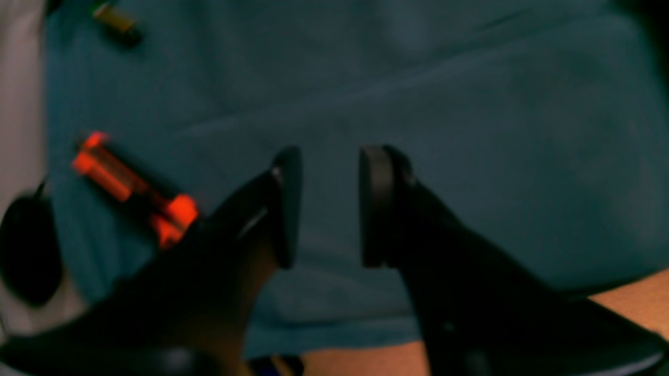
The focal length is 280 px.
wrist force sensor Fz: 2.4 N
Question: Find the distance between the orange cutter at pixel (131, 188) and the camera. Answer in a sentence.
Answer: I'd say 22.7 cm.

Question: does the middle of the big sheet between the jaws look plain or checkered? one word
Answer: plain

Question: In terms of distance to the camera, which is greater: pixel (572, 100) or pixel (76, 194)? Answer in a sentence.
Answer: Pixel (76, 194) is further.

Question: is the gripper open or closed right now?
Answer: open, jaws apart

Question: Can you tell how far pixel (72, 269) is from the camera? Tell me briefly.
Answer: About 23.6 cm from the camera.

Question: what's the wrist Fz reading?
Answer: 2.4 N

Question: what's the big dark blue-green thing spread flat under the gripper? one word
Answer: cloth

